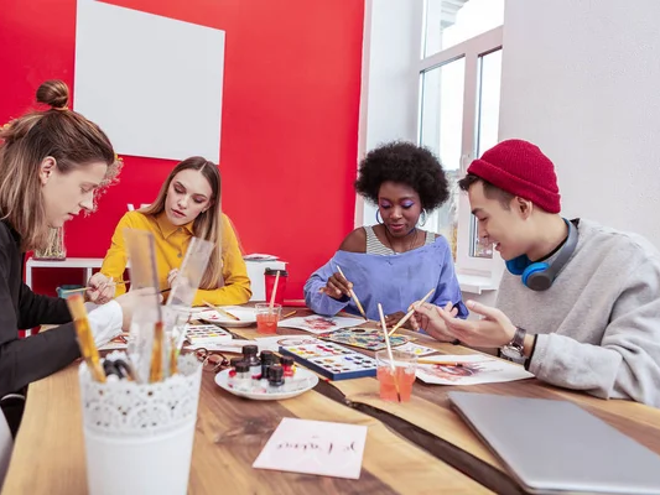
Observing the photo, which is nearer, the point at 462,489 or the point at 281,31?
the point at 462,489

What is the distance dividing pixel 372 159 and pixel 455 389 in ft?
5.64

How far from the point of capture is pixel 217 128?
10.5 ft

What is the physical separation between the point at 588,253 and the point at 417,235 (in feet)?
3.54

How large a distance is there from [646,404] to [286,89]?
3.00 metres

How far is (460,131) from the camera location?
11.4 ft

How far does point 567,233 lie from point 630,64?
1.25 m

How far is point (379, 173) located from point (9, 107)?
200 centimetres

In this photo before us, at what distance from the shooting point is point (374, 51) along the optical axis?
3749mm

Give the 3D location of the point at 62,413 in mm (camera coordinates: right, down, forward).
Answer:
(-444, 276, 830)

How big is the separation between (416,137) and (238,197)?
1496 millimetres

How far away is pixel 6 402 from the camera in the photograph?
3.58 feet

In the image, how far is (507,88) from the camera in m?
2.80

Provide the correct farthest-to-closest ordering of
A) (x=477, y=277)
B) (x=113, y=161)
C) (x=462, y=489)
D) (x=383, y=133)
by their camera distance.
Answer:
(x=383, y=133) > (x=477, y=277) > (x=113, y=161) > (x=462, y=489)

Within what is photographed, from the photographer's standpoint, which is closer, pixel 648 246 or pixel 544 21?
pixel 648 246

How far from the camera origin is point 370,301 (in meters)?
2.17

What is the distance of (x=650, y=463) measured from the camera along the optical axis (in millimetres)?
699

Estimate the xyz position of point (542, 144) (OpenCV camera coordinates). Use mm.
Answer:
(1078, -524, 2579)

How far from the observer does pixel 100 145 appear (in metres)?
1.34

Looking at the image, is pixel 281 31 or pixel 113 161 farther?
pixel 281 31

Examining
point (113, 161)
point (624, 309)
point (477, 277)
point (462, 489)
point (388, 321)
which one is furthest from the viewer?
point (477, 277)

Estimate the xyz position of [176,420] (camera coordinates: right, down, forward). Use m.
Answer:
(-0.16, 0.18, 0.52)

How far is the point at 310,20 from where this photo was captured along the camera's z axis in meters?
3.57
